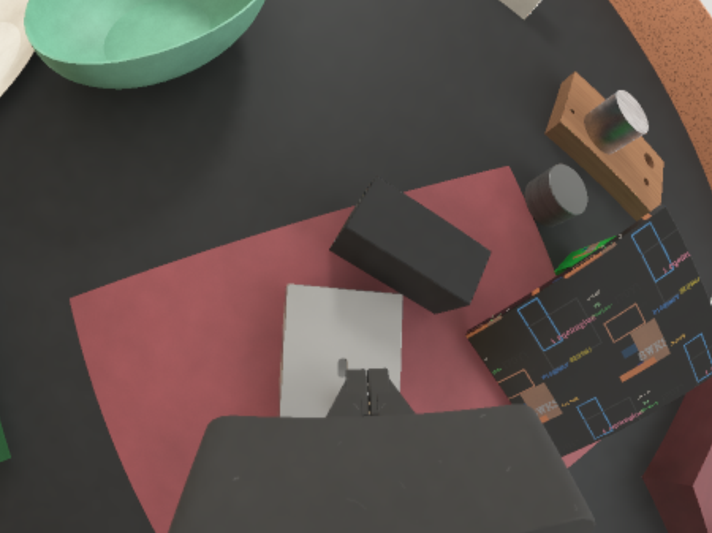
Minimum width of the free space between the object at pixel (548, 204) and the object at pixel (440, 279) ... 3.7 inches
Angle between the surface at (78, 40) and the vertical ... 51 deg
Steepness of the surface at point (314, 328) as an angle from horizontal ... 0 deg
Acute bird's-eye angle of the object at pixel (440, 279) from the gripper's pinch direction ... 30 deg
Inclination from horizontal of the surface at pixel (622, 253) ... 47 deg
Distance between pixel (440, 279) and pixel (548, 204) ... 5.5 inches
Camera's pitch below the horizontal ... 71 deg
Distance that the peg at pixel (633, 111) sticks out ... 1.9 inches
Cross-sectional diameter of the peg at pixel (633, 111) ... 1.9 inches
